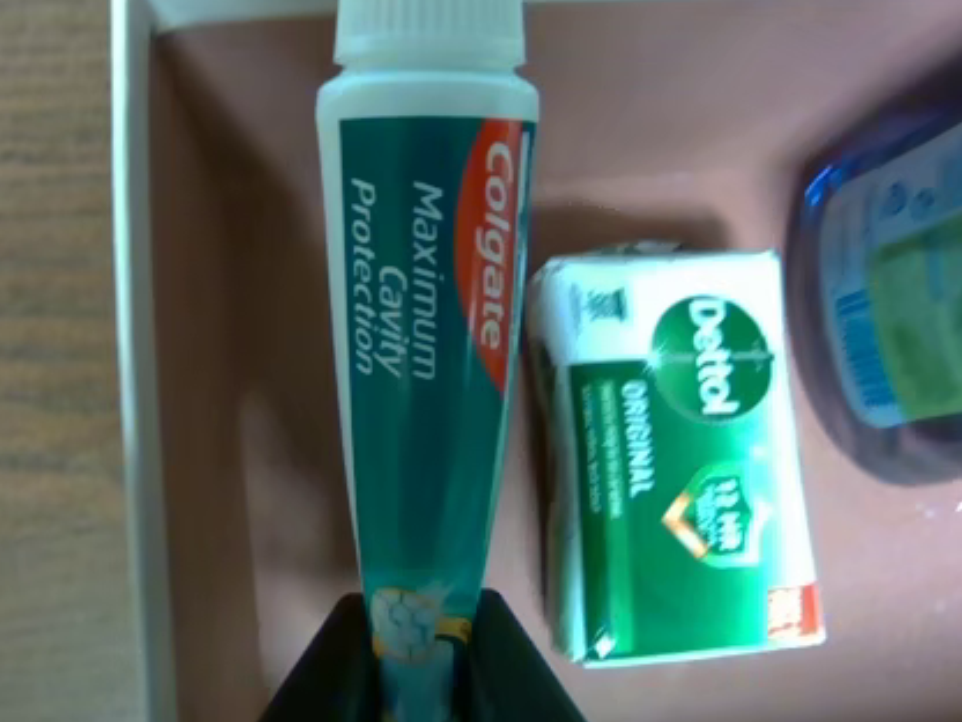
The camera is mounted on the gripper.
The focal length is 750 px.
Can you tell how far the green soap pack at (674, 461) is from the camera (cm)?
15.4
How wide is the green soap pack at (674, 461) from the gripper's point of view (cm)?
5.3
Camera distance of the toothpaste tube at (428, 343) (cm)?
7.0
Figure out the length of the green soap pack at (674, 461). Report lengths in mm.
85
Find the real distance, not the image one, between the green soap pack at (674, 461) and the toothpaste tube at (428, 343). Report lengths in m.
0.101
